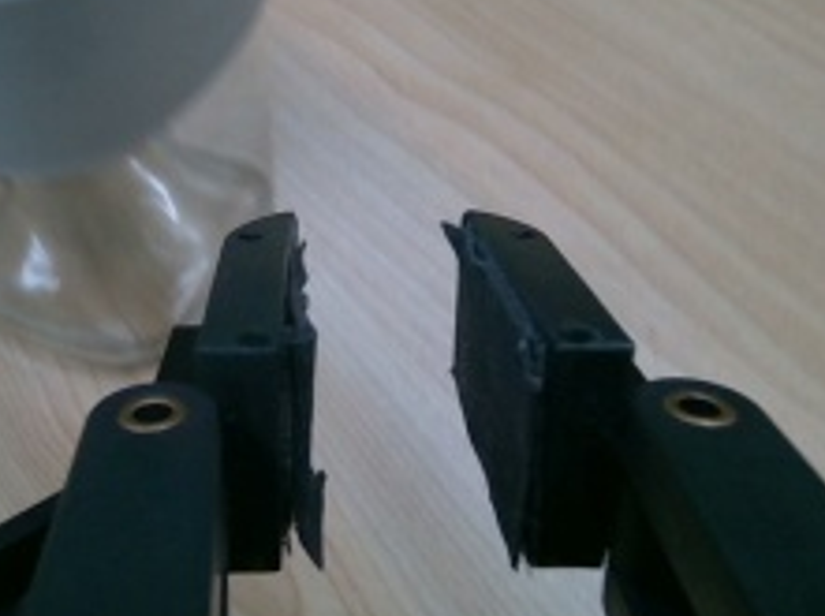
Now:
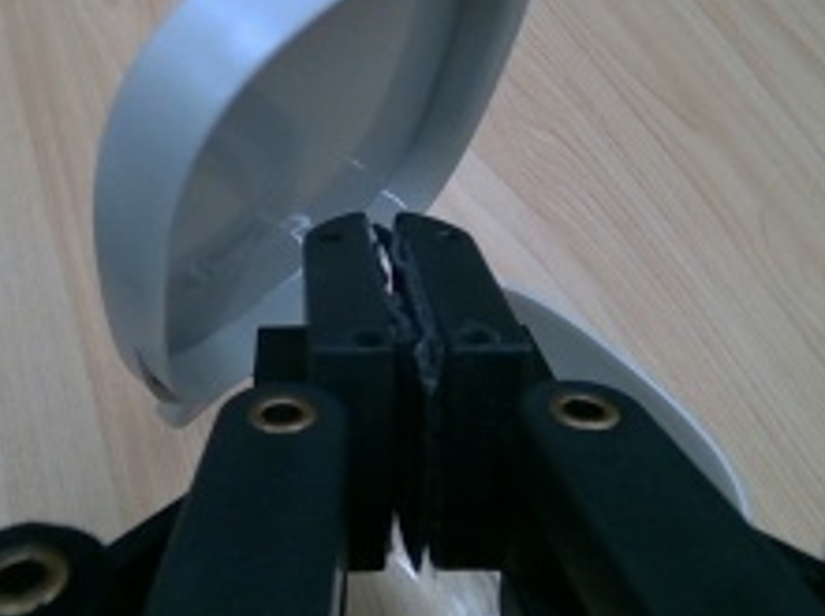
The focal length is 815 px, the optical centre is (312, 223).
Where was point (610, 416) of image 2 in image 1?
on the gripper
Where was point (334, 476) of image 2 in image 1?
on the gripper
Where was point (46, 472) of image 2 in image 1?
out of view
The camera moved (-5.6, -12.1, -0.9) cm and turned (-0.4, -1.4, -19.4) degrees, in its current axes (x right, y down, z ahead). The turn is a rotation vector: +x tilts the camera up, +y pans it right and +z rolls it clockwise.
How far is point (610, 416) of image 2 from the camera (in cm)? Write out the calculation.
Match in image 1: it moves with the camera, so can't triangulate
Estimated depth ≈ 7.0 cm
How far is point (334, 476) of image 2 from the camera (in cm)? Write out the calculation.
Match in image 1: it moves with the camera, so can't triangulate
Estimated depth ≈ 6.3 cm
